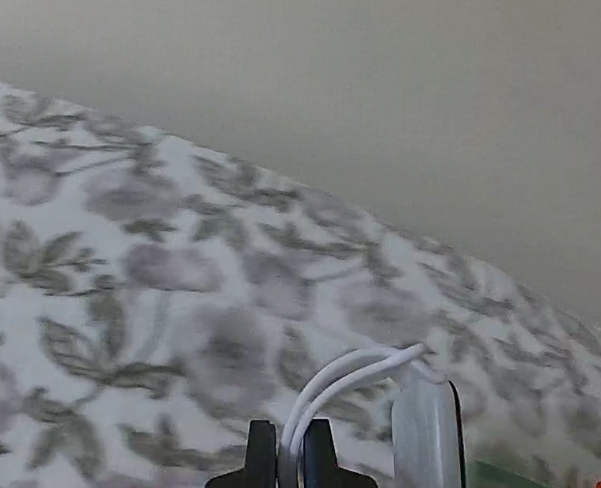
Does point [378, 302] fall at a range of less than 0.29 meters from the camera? no
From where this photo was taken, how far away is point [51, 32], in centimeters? 40.4 centimeters
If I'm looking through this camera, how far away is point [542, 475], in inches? 12.0 inches
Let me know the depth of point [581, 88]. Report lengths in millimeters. 345 millimeters
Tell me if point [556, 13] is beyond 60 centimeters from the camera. no
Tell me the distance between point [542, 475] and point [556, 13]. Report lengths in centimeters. 35.7 centimeters
